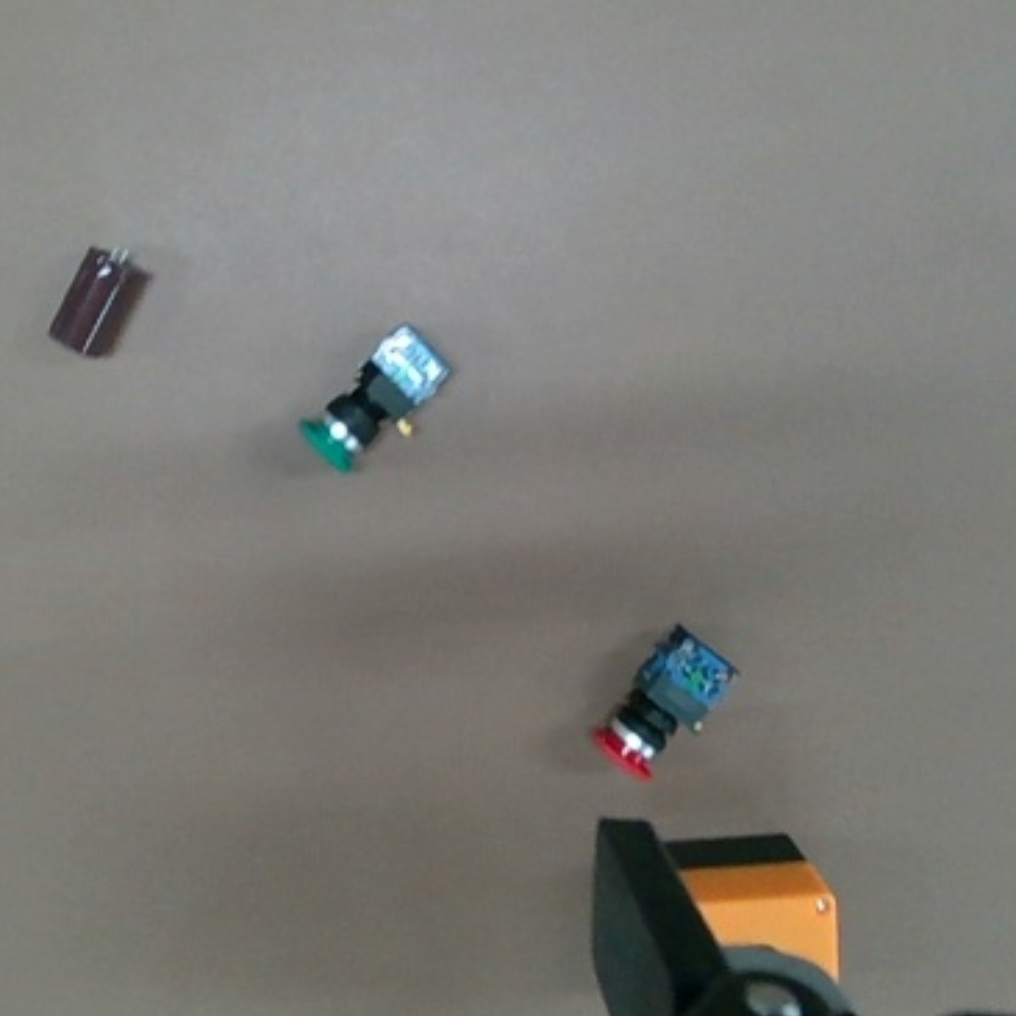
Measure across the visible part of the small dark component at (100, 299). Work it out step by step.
Real size ≈ 5.6 cm
Edges: (75, 350), (124, 251)
Apparent size = sqrt((124 - 75)^2 + (350 - 251)^2) = 110 px
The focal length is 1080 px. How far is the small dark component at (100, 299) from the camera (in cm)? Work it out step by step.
Distance = focal length * real size / apparent size = 1080 * 5.6 / 110 = 55.0 cm
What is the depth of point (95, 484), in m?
0.581
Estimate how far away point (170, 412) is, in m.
0.573
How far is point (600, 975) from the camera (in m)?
0.143
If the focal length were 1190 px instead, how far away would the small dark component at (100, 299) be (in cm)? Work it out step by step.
Distance = focal length * real size / apparent size = 1190 * 5.6 / 110 = 60.6 cm
